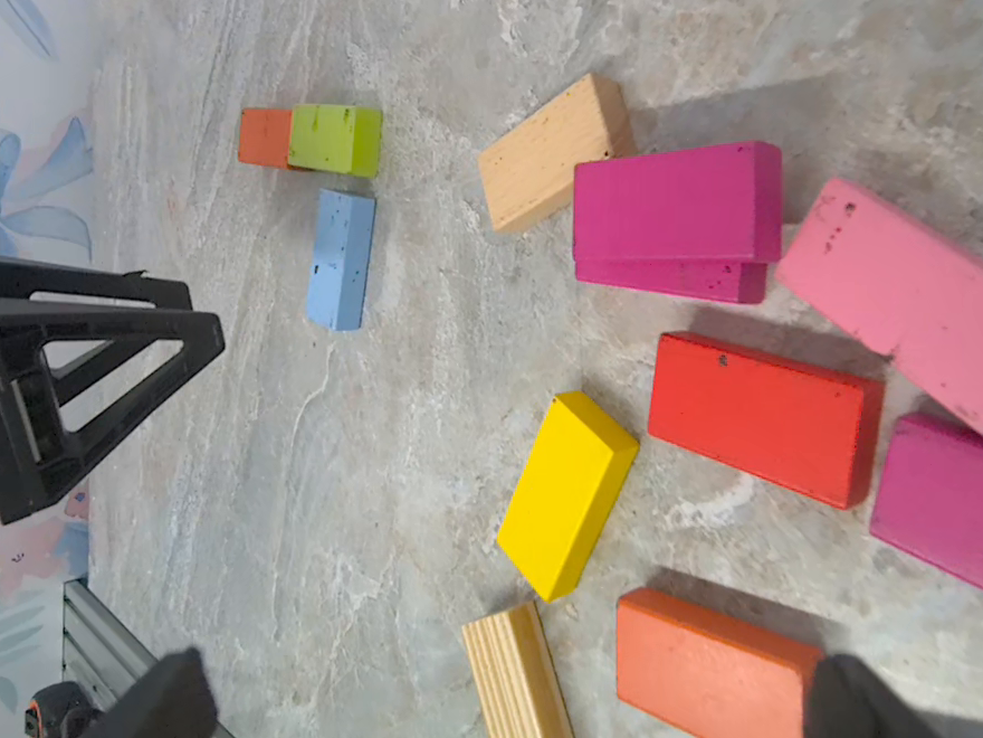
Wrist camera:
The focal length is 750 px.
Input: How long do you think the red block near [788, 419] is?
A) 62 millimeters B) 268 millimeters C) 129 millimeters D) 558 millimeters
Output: A)
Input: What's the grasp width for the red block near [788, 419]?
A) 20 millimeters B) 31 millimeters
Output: B)
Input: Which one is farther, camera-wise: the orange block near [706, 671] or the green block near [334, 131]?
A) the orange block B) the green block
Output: B)
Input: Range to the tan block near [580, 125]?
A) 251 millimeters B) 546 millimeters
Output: A)
